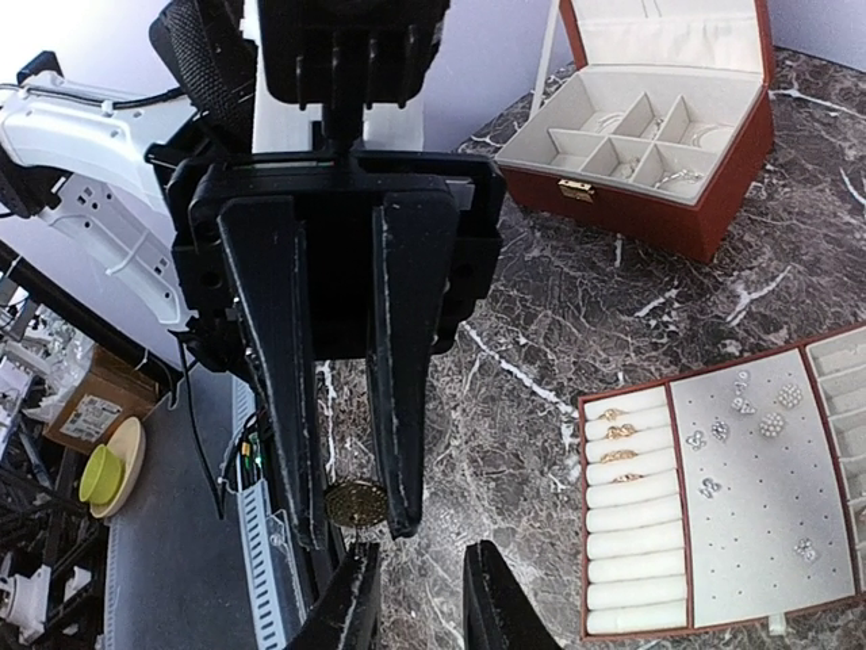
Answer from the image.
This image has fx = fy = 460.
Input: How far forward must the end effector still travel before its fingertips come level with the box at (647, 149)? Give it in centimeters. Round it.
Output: 33 centimeters
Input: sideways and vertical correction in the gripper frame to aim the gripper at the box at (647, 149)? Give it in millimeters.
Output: right 200 millimeters and up 74 millimeters
